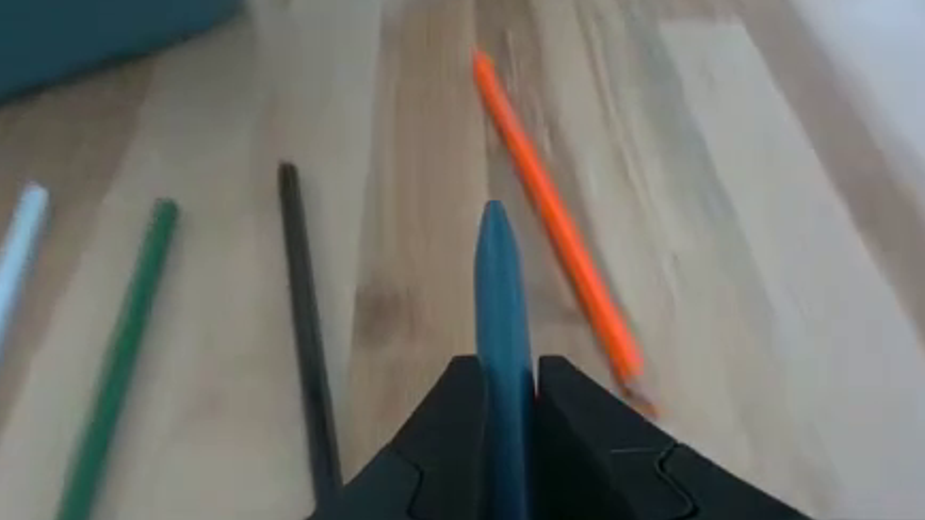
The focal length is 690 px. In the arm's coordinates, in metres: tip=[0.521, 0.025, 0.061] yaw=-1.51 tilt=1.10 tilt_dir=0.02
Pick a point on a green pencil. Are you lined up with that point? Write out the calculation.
Green pencil: at (122, 356)
Where the gripper would land if it went straight down: (509, 379)
Gap right in the picture ~ -0.094 m
Gap up in the picture ~ 0.050 m
Picture right, in the arm's axes = (cos(yaw), sin(yaw)) = (cos(-1.51), sin(-1.51)) = (0.061, -0.998)
Picture up, in the arm's axes = (-sin(yaw), cos(yaw)) = (0.998, 0.061)
Move = gap right * picture right + gap up * picture up = -0.094 * (0.061, -0.998) + 0.050 * (0.998, 0.061) = (0.044, 0.097) m
New position = tip + move = (0.521, 0.025) + (0.044, 0.097) = (0.565, 0.122) m
Length of the move = sqrt(0.044**2 + 0.097**2) = 0.107 m
Lined up (within 0.02 m)? 0.107 >= 0.02, so no
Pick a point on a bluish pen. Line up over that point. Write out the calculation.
Bluish pen: at (495, 271)
Where the gripper would land if it went straight down: (509, 379)
Gap right in the picture ~ -0.002 m
Gap up in the picture ~ 0.018 m
Picture right, in the arm's axes = (cos(yaw), sin(yaw)) = (cos(-1.51), sin(-1.51)) = (0.061, -0.998)
Picture up, in the arm's axes = (-sin(yaw), cos(yaw)) = (0.998, 0.061)
Move = gap right * picture right + gap up * picture up = -0.002 * (0.061, -0.998) + 0.018 * (0.998, 0.061) = (0.018, 0.003) m
New position = tip + move = (0.521, 0.025) + (0.018, 0.003) = (0.539, 0.028) m
Length of the move = sqrt(0.018**2 + 0.003**2) = 0.018 m
Lined up already (within 0.02 m)? 0.018 < 0.02, so yes
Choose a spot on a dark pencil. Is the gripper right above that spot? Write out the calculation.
Dark pencil: at (307, 337)
Where the gripper would land if it went straight down: (509, 379)
Gap right in the picture ~ -0.044 m
Gap up in the picture ~ 0.058 m
Picture right, in the arm's axes = (cos(yaw), sin(yaw)) = (cos(-1.51), sin(-1.51)) = (0.061, -0.998)
Picture up, in the arm's axes = (-sin(yaw), cos(yaw)) = (0.998, 0.061)
Move = gap right * picture right + gap up * picture up = -0.044 * (0.061, -0.998) + 0.058 * (0.998, 0.061) = (0.055, 0.047) m
New position = tip + move = (0.521, 0.025) + (0.055, 0.047) = (0.576, 0.072) m
Length of the move = sqrt(0.055**2 + 0.047**2) = 0.072 m
Lined up (within 0.02 m)? 0.072 >= 0.02, so no
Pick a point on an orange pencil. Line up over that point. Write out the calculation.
Orange pencil: at (557, 241)
Where the gripper would land if it went straight down: (509, 379)
Gap right in the picture ~ 0.033 m
Gap up in the picture ~ 0.100 m
Picture right, in the arm's axes = (cos(yaw), sin(yaw)) = (cos(-1.51), sin(-1.51)) = (0.061, -0.998)
Picture up, in the arm's axes = (-sin(yaw), cos(yaw)) = (0.998, 0.061)
Move = gap right * picture right + gap up * picture up = 0.033 * (0.061, -0.998) + 0.100 * (0.998, 0.061) = (0.102, -0.027) m
New position = tip + move = (0.521, 0.025) + (0.102, -0.027) = (0.623, -0.002) m
Length of the move = sqrt(0.102**2 + (-0.027)**2) = 0.106 m
Lined up already (within 0.02 m)? 0.106 >= 0.02, so no
